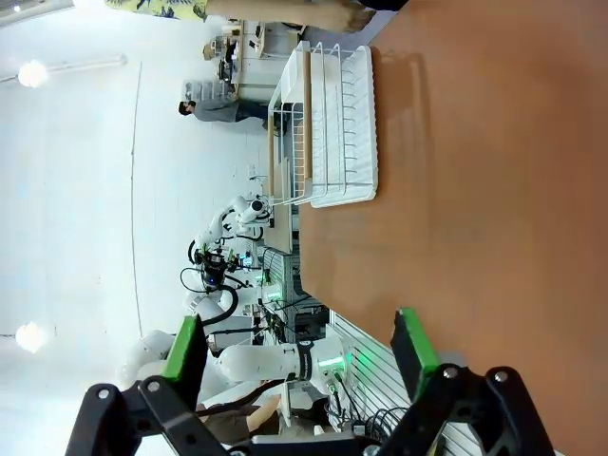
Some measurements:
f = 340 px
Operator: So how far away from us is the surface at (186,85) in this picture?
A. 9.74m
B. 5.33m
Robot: B
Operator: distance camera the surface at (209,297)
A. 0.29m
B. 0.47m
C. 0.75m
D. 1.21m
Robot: D
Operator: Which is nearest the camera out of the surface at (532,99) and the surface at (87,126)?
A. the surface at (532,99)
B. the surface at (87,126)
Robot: A
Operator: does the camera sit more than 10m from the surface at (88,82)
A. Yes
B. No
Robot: B
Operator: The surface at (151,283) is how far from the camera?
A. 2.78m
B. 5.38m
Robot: B
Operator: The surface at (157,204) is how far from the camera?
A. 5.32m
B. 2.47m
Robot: A
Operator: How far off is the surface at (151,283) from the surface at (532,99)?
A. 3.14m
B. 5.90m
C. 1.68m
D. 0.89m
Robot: B
